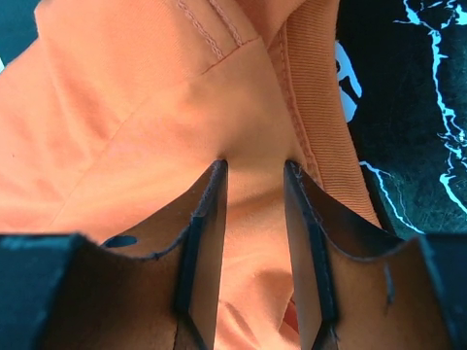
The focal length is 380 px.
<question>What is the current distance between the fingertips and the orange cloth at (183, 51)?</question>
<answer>The orange cloth at (183, 51) is located 5.3 cm from the end effector's fingertips.</answer>
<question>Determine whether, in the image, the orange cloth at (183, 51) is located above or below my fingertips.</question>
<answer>The orange cloth at (183, 51) appears above the fingertips in the image.</answer>
